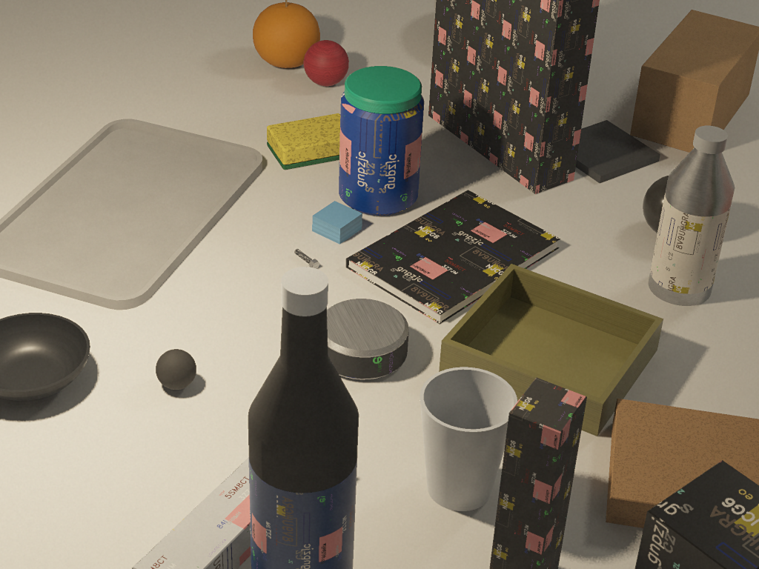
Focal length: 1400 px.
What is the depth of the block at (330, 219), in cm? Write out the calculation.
Physical span ≈ 4.6 cm
Edges: (316, 213), (357, 231)
Span in pixels = √((357 - 316)² + (231 - 213)²) = 45 px
Distance from the camera = focal length · physical span / span in pixels = 1400 · 4.6 / 45 = 143.1 cm
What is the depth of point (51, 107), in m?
1.650
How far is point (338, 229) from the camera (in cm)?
143.8
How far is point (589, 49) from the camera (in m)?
1.465
